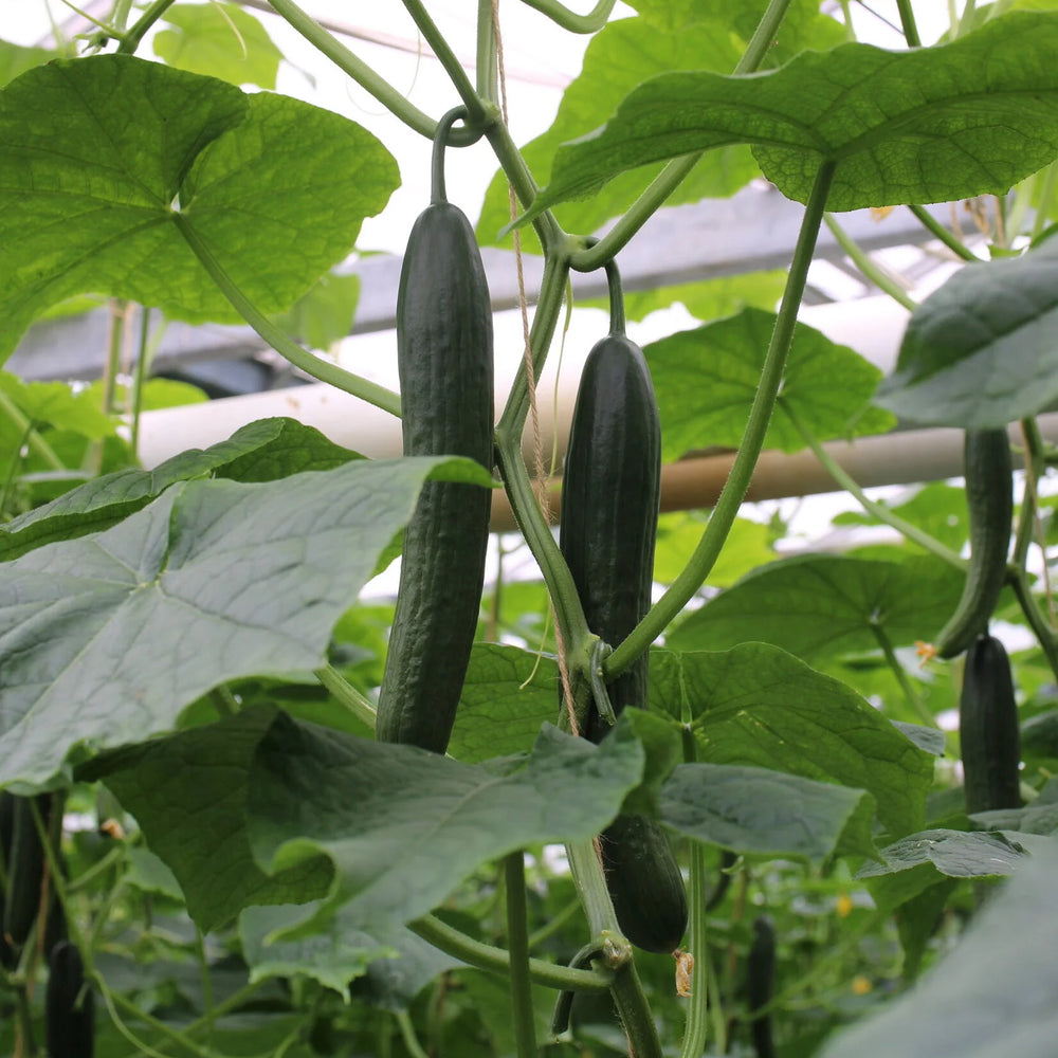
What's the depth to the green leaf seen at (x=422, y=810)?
About 84.9cm.
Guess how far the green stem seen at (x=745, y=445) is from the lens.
About 102.8cm.
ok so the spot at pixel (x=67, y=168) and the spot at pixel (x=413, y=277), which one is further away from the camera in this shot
The spot at pixel (x=67, y=168).
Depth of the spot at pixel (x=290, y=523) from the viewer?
About 88.9cm.
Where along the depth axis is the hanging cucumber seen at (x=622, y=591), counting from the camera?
About 104.2cm.
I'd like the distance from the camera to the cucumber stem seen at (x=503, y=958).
About 97.3cm.
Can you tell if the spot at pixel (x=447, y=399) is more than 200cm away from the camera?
No.
